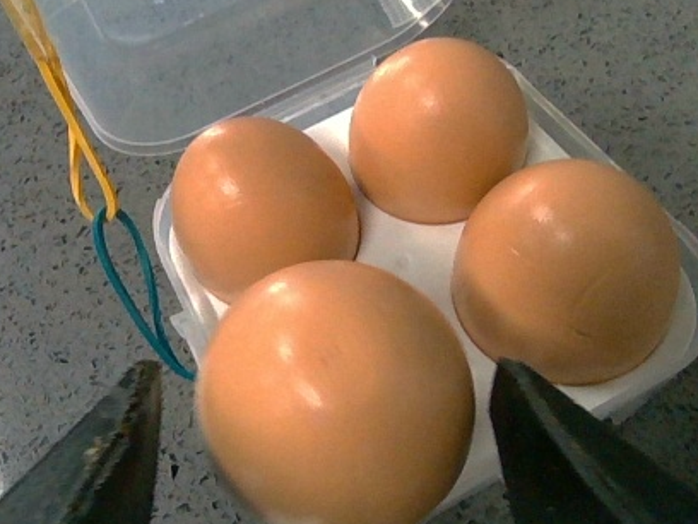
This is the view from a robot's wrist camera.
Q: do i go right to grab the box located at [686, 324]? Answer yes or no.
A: Yes.
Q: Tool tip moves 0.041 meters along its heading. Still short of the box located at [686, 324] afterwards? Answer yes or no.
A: No.
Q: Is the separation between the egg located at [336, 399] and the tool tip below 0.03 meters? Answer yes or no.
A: Yes.
